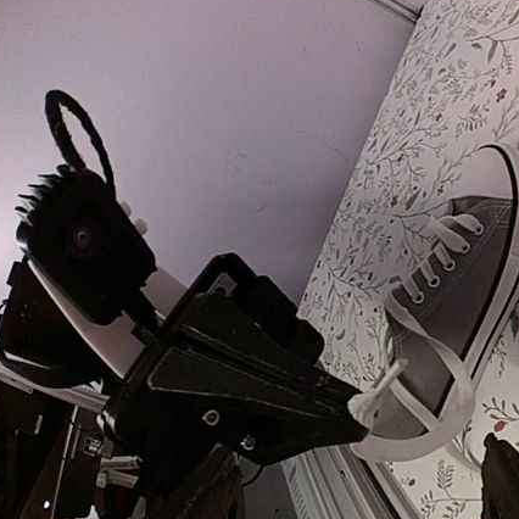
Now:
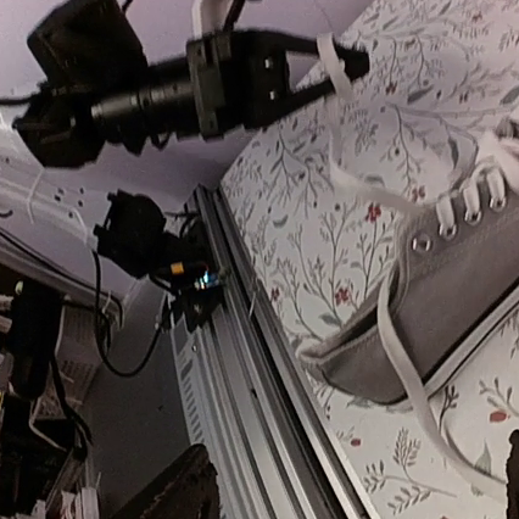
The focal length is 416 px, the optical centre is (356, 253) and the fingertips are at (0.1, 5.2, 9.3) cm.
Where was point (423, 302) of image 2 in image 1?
[415, 355]
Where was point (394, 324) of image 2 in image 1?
[398, 377]
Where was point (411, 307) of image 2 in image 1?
[407, 362]
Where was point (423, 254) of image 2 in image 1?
[405, 320]
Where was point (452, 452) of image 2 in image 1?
[474, 465]
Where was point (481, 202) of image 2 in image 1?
[434, 269]
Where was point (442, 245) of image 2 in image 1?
[417, 309]
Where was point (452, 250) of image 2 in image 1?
[426, 309]
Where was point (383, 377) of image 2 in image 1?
[401, 416]
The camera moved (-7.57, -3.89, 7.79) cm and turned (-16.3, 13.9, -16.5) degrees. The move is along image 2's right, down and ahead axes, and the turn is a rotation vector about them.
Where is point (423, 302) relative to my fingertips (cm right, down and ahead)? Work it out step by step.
Same point in image 1: (415, 355)
Lens distortion: small
With the camera's turn undone = (415, 355) rotated by (16.3, -13.9, 16.5) degrees = (300, 233)
Shift in x = 300 - 423 = -123 px
Pixels from centre = 300 - 356 = -56 px
Depth = (focal length · move right - pixels from centre · move ahead) / shift = (416 · (-7.57) - (-56) · 7.79) / (-123) = (-3149.12 - (-436.24)) / (-123) = -2712.88 / (-123) = 22.1 cm
Right of the camera = (x - centre x) · depth / focal length = (423 - 356) · 22.1 / 416 = 3.6 cm
Down from the camera = (y - centre y) · depth / focal length = (302 - 253) · 22.1 / 416 = 2.6 cm
Offset = (right, down, depth) - fingertips = (3.6, 2.6, 22.1) - (0.1, 5.2, 9.3) = (3.5, -2.6, 12.8) cm
Between the fingers? no
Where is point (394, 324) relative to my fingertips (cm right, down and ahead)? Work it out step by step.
Same point in image 1: (398, 377)
Lens distortion: small
With the camera's turn undone = (398, 377) rotated by (16.3, -13.9, 16.5) degrees = (278, 249)
Shift in x = 278 - 394 = -116 px
Pixels from centre = 278 - 356 = -78 px
Depth = (focal length · move right - pixels from centre · move ahead) / shift = (416 · (-7.57) - (-78) · 7.79) / (-116) = (-3149.12 - (-607.62)) / (-116) = -2541.5 / (-116) = 21.9 cm
Right of the camera = (x - centre x) · depth / focal length = (394 - 356) · 21.9 / 416 = 2.0 cm
Down from the camera = (y - centre y) · depth / focal length = (324 - 253) · 21.9 / 416 = 3.7 cm
Offset = (right, down, depth) - fingertips = (2.0, 3.7, 21.9) - (0.1, 5.2, 9.3) = (1.9, -1.5, 12.6) cm
Between the fingers? no
